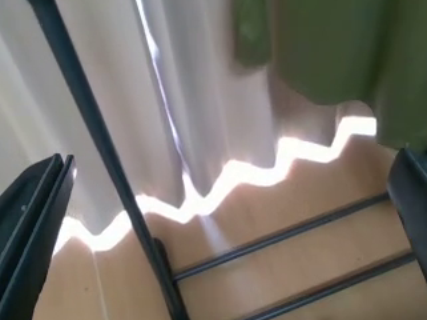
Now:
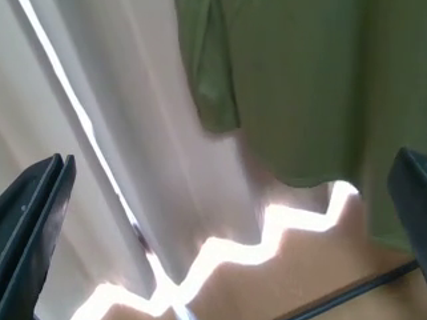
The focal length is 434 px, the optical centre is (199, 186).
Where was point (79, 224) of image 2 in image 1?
[131, 140]
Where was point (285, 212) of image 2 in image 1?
[295, 143]
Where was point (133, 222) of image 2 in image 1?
[176, 139]
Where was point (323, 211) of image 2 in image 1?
[329, 144]
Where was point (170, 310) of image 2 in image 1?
[196, 217]
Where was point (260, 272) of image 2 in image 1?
[272, 191]
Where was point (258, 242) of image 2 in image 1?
[272, 166]
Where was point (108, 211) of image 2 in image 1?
[160, 128]
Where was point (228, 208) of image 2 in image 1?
[252, 134]
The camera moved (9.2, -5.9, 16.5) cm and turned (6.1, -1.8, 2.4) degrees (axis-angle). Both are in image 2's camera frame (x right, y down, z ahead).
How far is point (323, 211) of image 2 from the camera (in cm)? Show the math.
In image 1: (329, 144)
Lens distortion: small
Without the rotation = (329, 144) rotated by (-6.1, 1.8, -2.4) degrees = (342, 184)
Parallax in y = 184 - 211 = -27 px
Pixels from centre = 184 - 186 = -2 px
Depth = (focal length * move down - pixels from centre * move ahead) / parallax = (434 * (-5.9) - (-2) * 16.5) / (-27) = (-2560.6 - (-33)) / (-27) = -2527.6 / (-27) = 93.6 cm
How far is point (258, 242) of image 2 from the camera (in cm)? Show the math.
In image 1: (272, 166)
Lens distortion: small
Without the rotation = (272, 166) rotated by (-6.1, 1.8, -2.4) degrees = (286, 209)
Parallax in y = 209 - 242 = -33 px
Pixels from centre = 209 - 186 = 23 px
Depth = (focal length * move down - pixels from centre * move ahead) / parallax = (434 * (-5.9) - 23 * 16.5) / (-33) = (-2560.6 - 379.5) / (-33) = -2940.1 / (-33) = 89.1 cm
